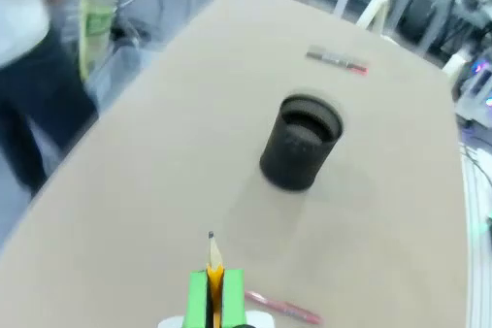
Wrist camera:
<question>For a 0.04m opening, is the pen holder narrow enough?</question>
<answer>No</answer>
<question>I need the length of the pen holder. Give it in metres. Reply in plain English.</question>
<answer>I'd guess 0.125m.</answer>
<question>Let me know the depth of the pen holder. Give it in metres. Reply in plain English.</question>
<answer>Close to 0.445m.</answer>
